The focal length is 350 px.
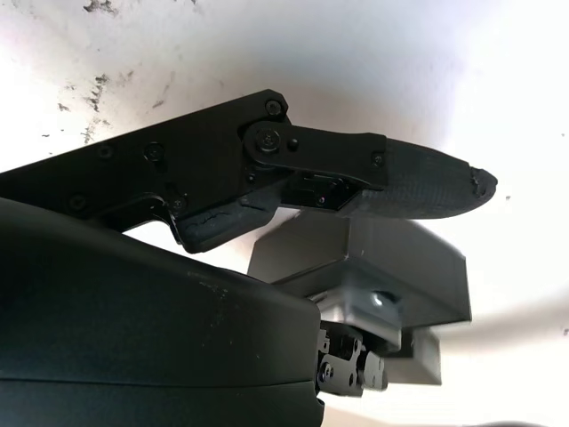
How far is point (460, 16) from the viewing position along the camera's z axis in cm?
10.0

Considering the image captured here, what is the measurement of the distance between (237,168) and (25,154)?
6.43 inches

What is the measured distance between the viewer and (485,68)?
111mm

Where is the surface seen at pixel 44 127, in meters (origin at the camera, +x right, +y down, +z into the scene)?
(-0.116, -0.041, 0.162)

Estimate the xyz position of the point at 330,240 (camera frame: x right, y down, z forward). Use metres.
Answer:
(0.016, 0.011, 0.148)

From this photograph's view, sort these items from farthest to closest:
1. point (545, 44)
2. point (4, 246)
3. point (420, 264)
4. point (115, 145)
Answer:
point (420, 264) → point (545, 44) → point (115, 145) → point (4, 246)

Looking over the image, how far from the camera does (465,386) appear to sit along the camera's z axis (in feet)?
1.391

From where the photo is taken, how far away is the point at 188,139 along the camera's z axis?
0.079 m

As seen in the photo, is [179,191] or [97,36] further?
[97,36]

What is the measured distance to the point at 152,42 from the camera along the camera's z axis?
0.391 ft

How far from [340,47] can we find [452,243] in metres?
0.124

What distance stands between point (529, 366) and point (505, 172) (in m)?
0.281

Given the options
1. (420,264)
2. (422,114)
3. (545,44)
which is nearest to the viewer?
(545,44)

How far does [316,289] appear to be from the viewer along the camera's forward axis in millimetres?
163

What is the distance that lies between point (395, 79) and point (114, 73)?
0.104 m

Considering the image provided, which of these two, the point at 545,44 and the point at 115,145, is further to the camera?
the point at 545,44

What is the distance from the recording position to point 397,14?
102mm

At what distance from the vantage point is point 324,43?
0.111 m

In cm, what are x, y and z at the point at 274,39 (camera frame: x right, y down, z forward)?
(-0.6, -5.7, 11.3)

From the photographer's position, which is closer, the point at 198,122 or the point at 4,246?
the point at 4,246

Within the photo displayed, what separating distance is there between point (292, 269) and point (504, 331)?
21.0 centimetres

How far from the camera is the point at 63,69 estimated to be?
0.134 m

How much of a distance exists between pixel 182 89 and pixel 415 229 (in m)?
0.123
